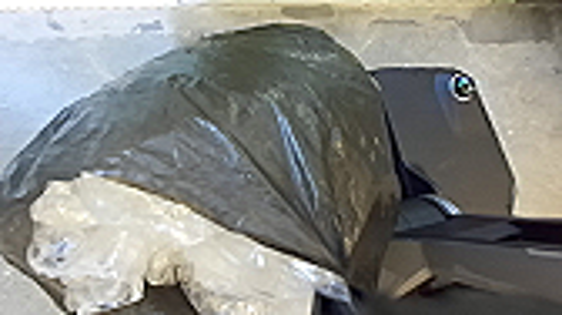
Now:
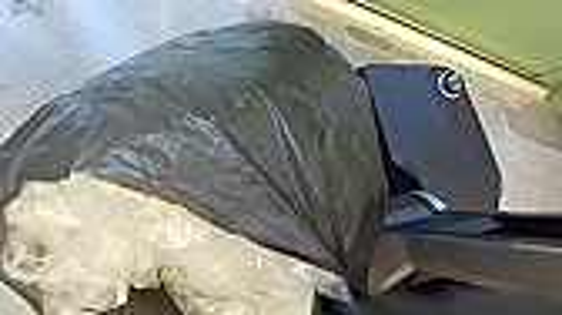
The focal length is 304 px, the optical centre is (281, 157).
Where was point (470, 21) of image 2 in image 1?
out of view
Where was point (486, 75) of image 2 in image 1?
out of view
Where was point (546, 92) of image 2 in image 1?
out of view
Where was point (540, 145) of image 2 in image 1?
[504, 44]
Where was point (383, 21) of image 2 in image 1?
out of view
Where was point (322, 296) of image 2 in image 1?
on the gripper
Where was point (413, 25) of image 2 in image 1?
out of view
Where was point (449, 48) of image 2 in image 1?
out of view
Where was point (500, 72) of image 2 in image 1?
out of view
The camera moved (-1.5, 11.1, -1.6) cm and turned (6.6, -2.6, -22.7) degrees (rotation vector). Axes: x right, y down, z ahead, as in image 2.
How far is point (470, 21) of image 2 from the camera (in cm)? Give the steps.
Same point in image 1: out of view, so can't triangulate
Depth ≈ 97.4 cm
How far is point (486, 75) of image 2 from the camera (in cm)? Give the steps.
Same point in image 1: out of view, so can't triangulate
Depth ≈ 107.8 cm
